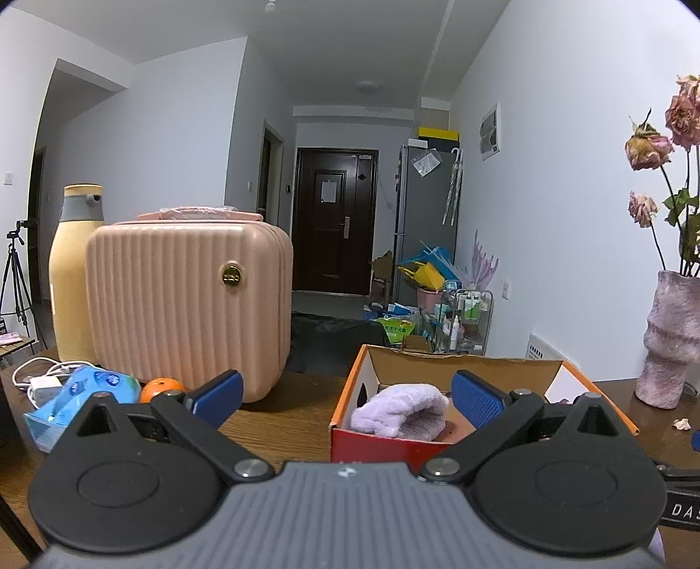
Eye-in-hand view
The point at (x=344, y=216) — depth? Approx. 463.2 centimeters.
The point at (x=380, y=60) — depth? Approx. 264.1 centimeters.
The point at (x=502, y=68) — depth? Approx. 156.8 centimeters.
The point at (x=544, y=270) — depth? Approx. 128.2 centimeters.
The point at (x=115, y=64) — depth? Approx. 198.5 centimeters.
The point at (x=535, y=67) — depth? Approx. 115.7 centimeters.
